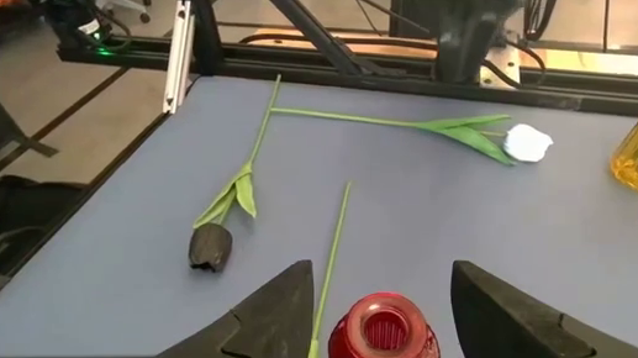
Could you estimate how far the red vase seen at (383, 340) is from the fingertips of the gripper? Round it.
approx 7 centimeters
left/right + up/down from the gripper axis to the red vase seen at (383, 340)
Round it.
right by 1 centimeter, down by 6 centimeters
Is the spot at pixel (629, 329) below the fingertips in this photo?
yes
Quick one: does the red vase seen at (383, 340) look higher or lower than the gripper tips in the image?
lower
